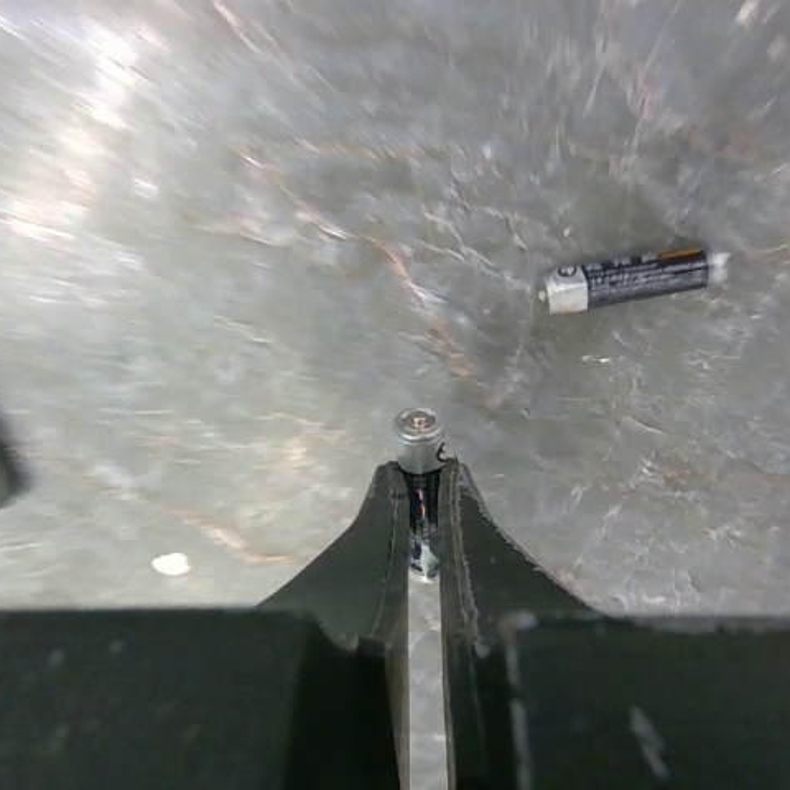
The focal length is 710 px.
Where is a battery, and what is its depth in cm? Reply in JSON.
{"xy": [677, 270], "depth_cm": 16.4}
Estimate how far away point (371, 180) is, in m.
0.160
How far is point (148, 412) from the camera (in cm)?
17.8
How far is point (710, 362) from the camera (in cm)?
18.2
